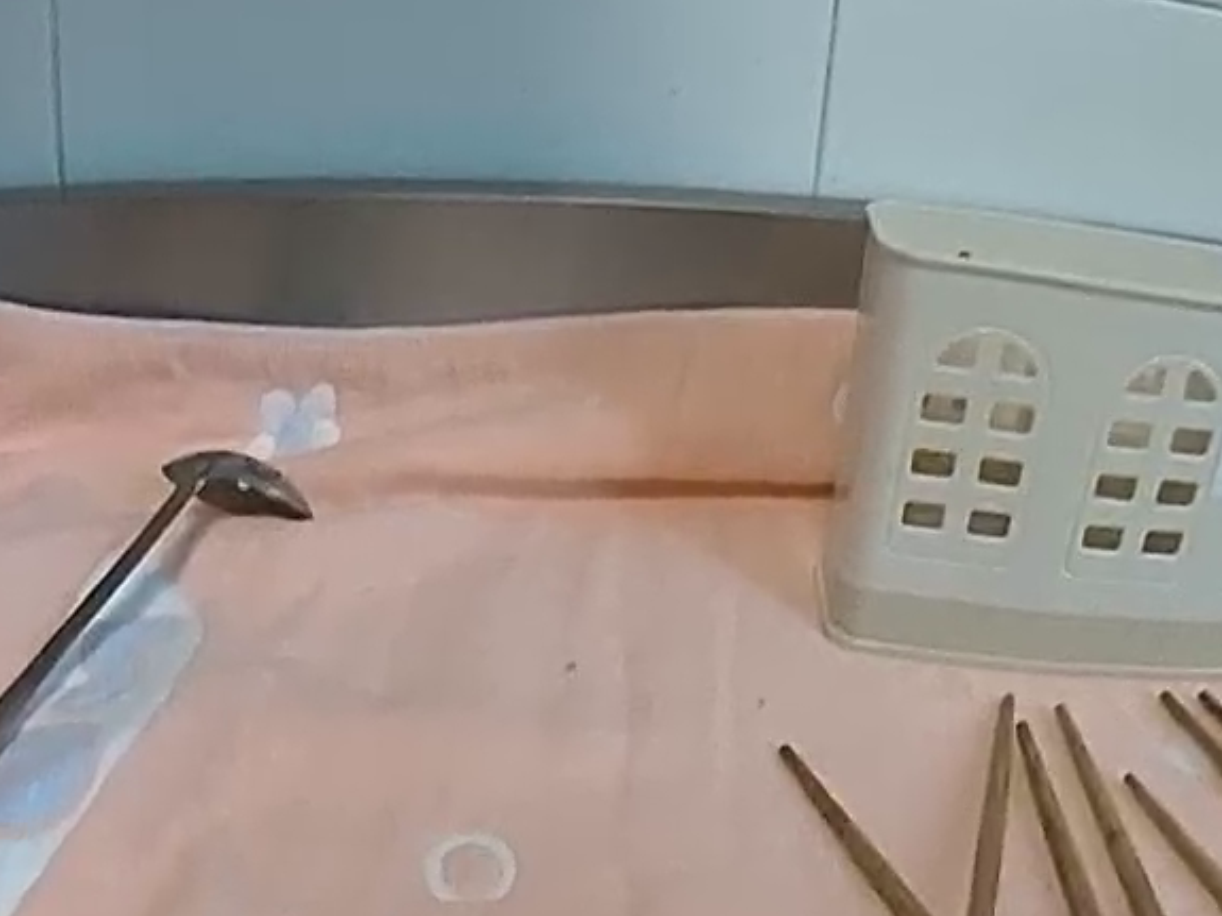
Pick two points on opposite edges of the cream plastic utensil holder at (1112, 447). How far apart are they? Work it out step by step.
True span ≈ 15.4 cm
Opposite edges: (1085, 667), (1141, 235)
Span in the image = sqrt((1141 - 1085)^2 + (667 - 235)^2) = 436 px
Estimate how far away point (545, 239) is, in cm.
50.7
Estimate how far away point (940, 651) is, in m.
0.46
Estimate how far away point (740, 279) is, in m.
0.52
